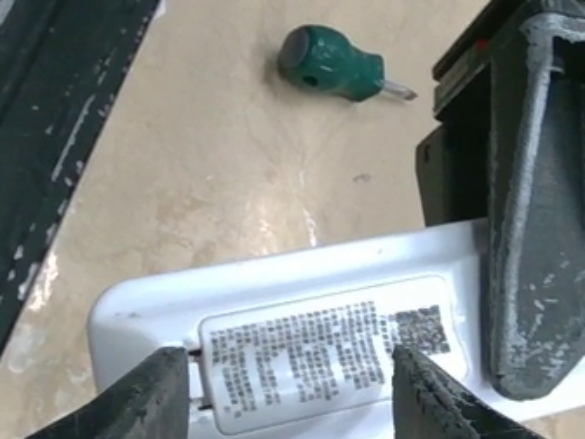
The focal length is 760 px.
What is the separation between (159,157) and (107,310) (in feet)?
0.70

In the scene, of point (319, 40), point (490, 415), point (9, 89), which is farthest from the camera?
point (319, 40)

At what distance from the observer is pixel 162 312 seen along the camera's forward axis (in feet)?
0.51

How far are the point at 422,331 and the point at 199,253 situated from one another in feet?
0.69

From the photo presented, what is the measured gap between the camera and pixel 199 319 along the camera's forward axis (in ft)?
0.51

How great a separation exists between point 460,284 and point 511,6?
0.07 meters

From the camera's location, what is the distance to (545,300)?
0.16 meters

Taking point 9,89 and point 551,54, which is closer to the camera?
point 551,54

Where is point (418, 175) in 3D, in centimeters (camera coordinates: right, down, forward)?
(3.9, -1.4, 23.4)

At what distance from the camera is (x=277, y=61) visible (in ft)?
1.37

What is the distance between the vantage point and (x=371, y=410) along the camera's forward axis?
0.16 meters

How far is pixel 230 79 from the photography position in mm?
398

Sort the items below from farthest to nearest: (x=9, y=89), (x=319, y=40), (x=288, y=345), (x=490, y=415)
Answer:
(x=319, y=40) → (x=9, y=89) → (x=288, y=345) → (x=490, y=415)

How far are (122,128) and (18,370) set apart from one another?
0.396 ft

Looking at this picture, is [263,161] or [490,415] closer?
[490,415]

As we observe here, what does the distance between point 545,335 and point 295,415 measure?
5.7 centimetres

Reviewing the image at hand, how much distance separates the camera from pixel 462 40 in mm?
206

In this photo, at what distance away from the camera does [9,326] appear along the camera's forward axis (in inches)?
12.08

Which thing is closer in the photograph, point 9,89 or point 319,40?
point 9,89

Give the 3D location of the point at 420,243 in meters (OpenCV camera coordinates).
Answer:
(0.029, 0.005, 0.173)

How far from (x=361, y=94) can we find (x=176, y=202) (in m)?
0.13

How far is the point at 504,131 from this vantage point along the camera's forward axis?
0.17 m

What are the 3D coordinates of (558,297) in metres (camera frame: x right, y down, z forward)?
(0.058, 0.017, 0.165)
